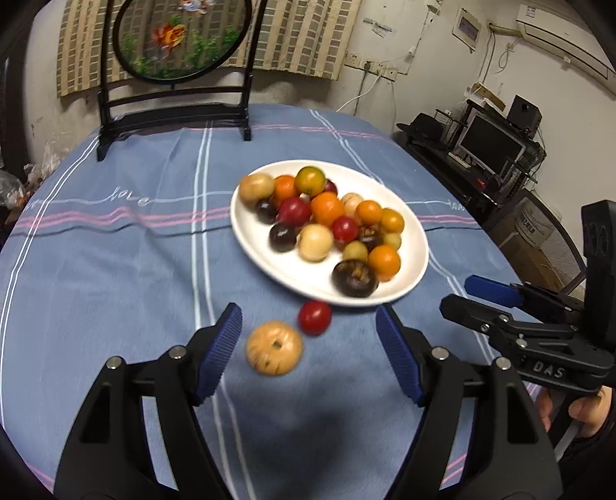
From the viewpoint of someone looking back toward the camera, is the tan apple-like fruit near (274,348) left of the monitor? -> No
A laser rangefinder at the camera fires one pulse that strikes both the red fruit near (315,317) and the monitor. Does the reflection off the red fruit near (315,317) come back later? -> No
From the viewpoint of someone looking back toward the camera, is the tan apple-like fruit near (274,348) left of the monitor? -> No
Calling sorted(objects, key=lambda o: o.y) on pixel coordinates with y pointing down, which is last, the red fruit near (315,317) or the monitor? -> The red fruit
